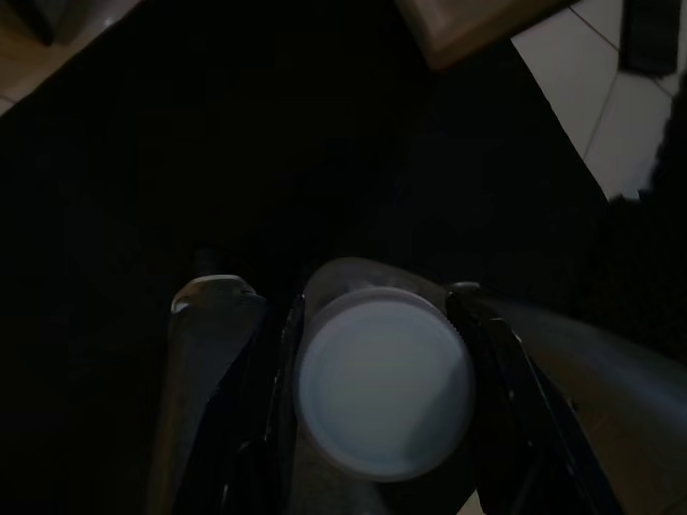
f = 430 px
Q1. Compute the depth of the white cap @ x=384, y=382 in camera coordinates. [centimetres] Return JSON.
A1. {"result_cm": 8.2}

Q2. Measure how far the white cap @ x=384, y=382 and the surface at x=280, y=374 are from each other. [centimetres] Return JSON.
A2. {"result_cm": 2.0}

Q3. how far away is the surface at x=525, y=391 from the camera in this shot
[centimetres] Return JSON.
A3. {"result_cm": 7.3}

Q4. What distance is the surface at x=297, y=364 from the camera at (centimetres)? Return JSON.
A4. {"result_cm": 8.2}

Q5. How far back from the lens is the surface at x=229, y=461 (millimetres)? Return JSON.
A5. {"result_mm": 63}

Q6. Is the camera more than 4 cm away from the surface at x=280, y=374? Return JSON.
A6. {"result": true}

